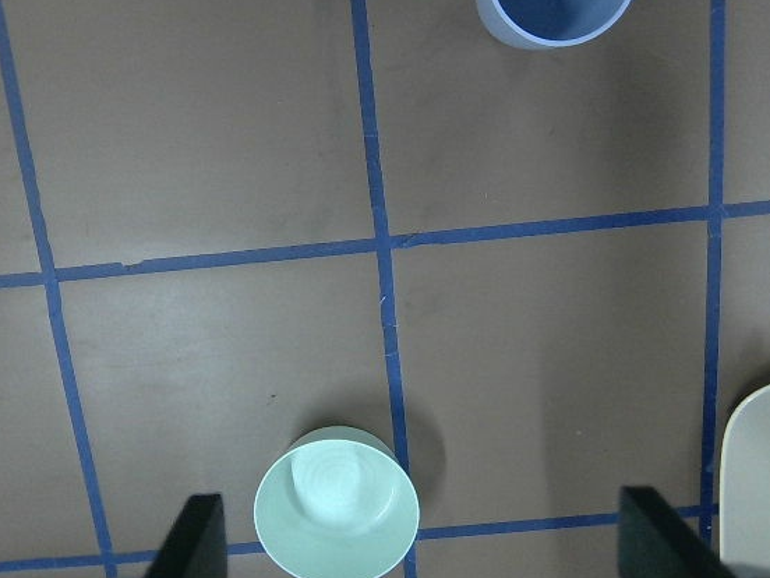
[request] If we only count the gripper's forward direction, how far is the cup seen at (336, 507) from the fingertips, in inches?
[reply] Still 13.0in.
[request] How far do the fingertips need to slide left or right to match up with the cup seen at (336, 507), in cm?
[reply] 3.9cm left or so.
